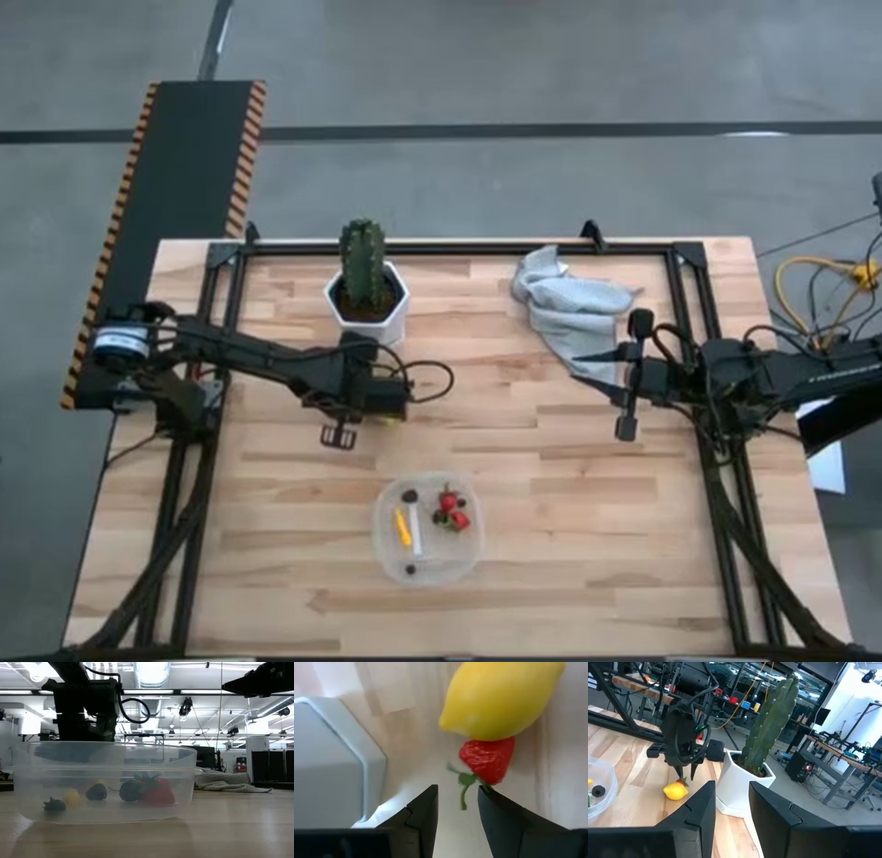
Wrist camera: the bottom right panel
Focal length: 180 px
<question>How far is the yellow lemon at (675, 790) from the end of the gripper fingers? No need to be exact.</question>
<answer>About 35 centimetres.</answer>
